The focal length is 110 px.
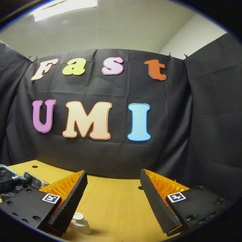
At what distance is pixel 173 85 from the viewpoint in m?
0.87

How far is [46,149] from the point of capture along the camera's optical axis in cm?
74.9

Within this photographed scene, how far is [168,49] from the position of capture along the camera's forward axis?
62.78 inches

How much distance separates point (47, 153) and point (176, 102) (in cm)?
123.6

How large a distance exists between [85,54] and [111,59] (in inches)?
12.53

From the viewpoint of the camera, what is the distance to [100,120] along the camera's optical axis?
0.82 meters

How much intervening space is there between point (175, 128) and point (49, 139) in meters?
1.07

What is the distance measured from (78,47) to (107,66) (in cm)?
205.0

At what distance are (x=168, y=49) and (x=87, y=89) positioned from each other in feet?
6.74

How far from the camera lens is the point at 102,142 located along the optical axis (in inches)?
31.11

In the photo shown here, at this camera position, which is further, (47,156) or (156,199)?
(47,156)

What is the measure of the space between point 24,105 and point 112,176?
45.64 inches

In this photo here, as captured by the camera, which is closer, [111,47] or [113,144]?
[113,144]

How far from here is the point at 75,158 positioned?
30.00 inches

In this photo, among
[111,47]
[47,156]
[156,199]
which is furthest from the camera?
[111,47]

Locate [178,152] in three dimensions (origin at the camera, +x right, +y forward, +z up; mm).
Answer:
(494, 786, -300)

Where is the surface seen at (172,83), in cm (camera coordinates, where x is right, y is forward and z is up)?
(49.0, 87.0, 39.8)

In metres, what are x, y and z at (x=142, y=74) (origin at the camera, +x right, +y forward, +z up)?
(0.204, 0.891, 0.483)

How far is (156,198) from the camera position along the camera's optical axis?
0.08m

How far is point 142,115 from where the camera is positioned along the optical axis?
828 mm

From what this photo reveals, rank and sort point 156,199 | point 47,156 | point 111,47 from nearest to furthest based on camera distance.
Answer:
point 156,199, point 47,156, point 111,47

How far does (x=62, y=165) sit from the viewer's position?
2.454ft
